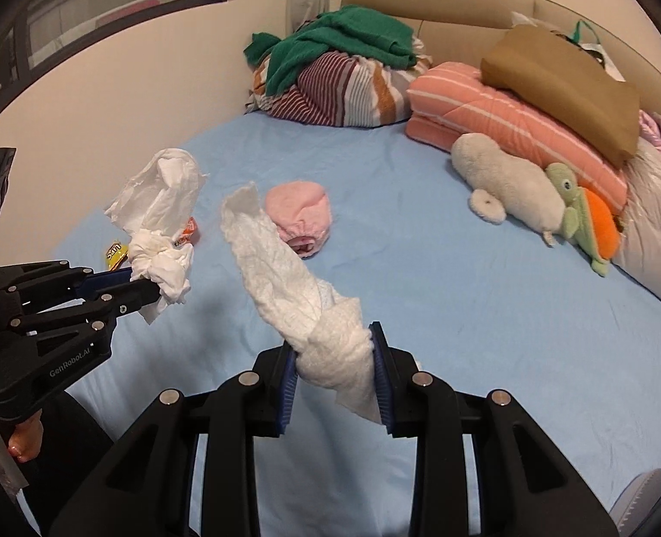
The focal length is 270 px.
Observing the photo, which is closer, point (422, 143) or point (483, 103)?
point (483, 103)

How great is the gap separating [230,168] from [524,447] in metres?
0.674

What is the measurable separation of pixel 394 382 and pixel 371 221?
378 millimetres

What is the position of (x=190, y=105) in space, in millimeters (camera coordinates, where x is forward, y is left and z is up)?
(686, 478, 548)

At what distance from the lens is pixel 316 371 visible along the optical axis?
9.8 centimetres

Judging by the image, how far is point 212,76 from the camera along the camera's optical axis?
2.229ft

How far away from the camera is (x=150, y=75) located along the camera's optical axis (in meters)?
0.503

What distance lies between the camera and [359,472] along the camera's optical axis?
0.211m

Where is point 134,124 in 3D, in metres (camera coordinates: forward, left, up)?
(0.560, 0.605, 0.436)

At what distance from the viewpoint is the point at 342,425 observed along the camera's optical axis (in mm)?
246

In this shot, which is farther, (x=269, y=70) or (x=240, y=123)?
(x=240, y=123)

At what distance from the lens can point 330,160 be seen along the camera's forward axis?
57.1 centimetres

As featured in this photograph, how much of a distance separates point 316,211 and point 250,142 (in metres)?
0.458

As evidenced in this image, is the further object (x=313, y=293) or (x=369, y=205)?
(x=369, y=205)

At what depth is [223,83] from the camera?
72.9 cm

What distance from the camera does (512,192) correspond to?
0.395 m

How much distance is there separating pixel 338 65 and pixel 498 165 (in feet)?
1.530

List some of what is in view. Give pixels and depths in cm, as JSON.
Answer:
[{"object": "paper towel", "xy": [275, 266], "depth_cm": 10.8}, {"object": "bed", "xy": [464, 288], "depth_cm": 34.4}]
